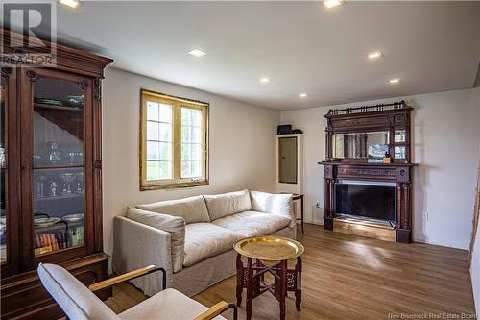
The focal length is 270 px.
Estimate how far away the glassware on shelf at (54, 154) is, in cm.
235.5
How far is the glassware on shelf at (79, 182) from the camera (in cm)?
247.7
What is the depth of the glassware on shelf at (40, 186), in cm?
227.3
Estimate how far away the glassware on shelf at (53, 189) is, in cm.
237.5
